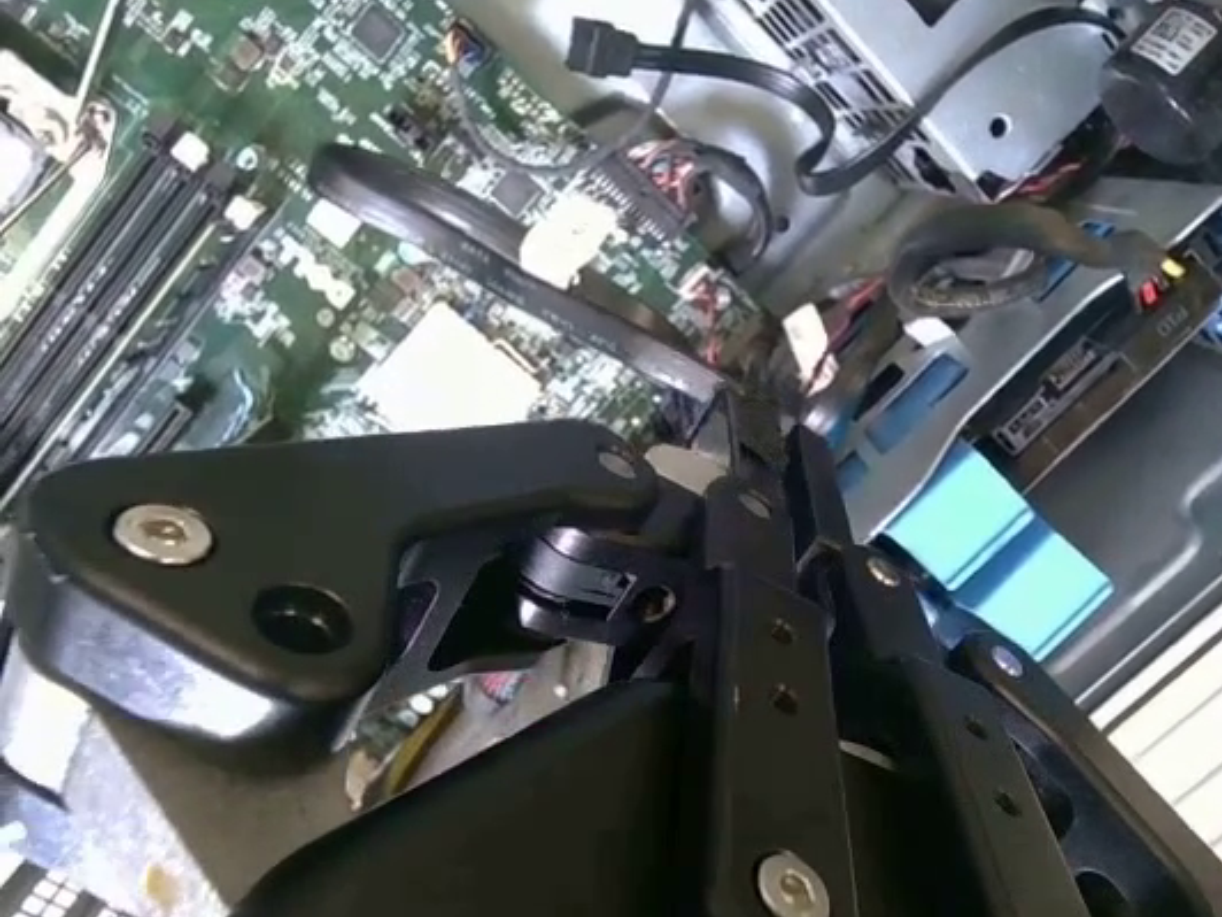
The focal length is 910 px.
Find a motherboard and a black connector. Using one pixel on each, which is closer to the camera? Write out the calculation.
Motherboard: at (196, 304), depth ≈ 28.6 cm
Black connector: at (605, 51), depth ≈ 25.1 cm
Compare the depths: 25.1 < 28.6
Answer: black connector
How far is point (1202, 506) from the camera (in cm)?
23.2
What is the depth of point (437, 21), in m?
0.27
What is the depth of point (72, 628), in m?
0.06
